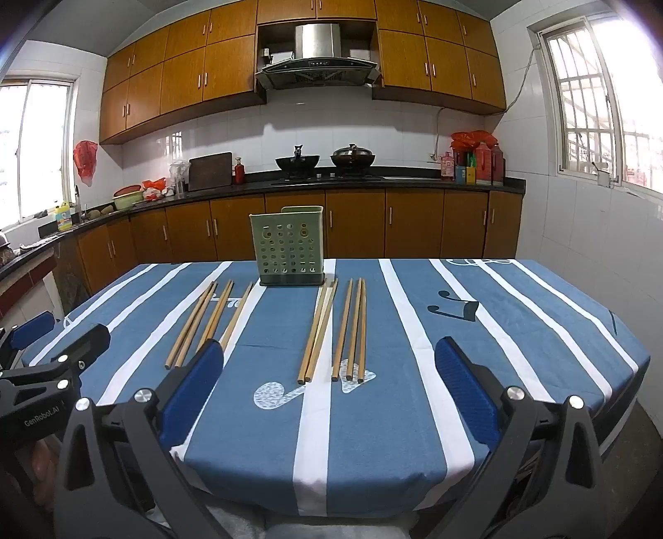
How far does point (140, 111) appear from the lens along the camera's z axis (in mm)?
1372

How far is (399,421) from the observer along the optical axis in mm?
210

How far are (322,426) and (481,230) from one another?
1.89 meters

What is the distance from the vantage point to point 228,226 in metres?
1.59

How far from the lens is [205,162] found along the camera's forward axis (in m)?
1.89

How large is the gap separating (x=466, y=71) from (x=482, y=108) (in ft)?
1.24

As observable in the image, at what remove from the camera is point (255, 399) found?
24.1 cm

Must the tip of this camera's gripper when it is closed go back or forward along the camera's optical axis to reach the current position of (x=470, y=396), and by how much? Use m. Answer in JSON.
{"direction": "back", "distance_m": 0.055}

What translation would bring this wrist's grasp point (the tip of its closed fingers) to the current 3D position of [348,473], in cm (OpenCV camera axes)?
(1.4, 13.2, 3.2)

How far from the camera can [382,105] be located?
71.80 inches

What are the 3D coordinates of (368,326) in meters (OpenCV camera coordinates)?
(0.056, 0.083, 0.368)

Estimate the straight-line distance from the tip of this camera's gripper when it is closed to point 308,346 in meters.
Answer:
0.20

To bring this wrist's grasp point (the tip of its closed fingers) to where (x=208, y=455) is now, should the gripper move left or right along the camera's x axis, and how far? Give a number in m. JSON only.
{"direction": "left", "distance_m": 0.113}

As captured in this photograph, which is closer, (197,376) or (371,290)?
(197,376)

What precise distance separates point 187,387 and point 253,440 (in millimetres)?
168

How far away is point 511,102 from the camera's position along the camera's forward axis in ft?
4.50

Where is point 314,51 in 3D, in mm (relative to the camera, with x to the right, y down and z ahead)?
(-117, -1634, 1377)

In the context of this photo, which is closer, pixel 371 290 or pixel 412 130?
pixel 371 290

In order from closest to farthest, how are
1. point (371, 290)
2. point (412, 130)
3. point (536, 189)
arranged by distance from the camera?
point (371, 290) < point (536, 189) < point (412, 130)

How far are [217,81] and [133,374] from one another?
1.99 meters

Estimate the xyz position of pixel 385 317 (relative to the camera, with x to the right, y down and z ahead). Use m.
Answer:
(0.086, 0.073, 0.388)

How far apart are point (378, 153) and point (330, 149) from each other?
416mm

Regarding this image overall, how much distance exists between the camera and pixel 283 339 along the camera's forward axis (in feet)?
1.13

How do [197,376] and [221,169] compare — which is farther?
[221,169]

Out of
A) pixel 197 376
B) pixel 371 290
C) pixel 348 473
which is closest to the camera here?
pixel 197 376

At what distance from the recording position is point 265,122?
185.0 cm

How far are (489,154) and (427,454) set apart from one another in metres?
2.17
